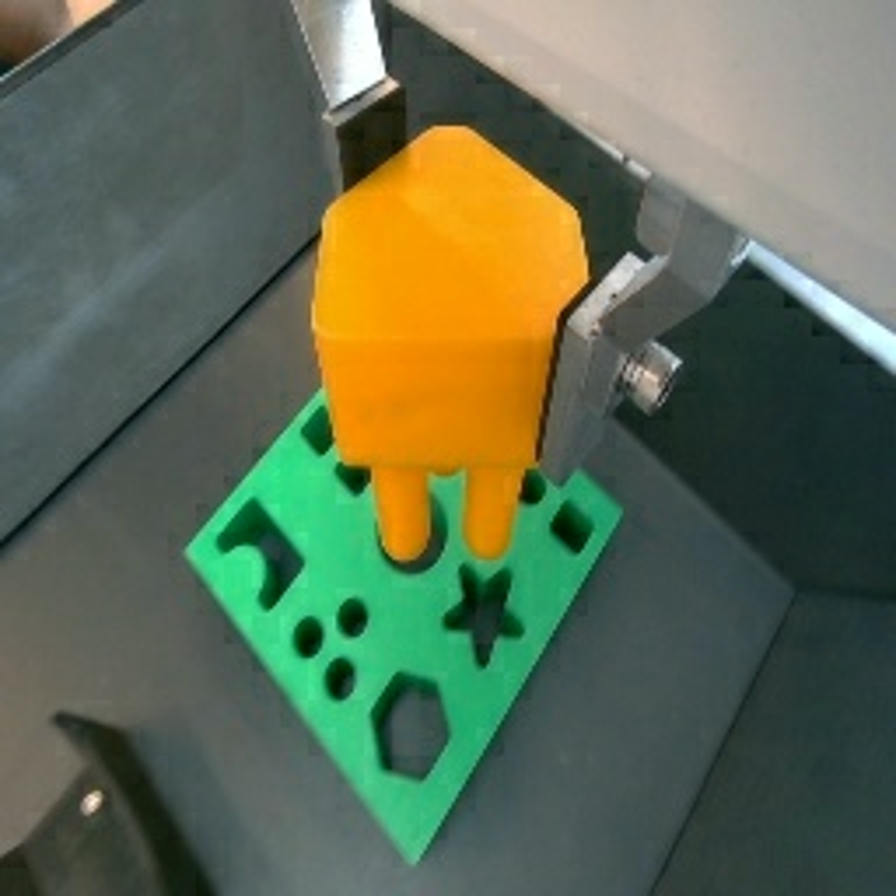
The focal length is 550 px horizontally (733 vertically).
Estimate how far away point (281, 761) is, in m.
0.39
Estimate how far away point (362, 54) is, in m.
0.14
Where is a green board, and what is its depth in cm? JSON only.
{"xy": [407, 677], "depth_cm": 37.4}
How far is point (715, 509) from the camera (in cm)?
45.0
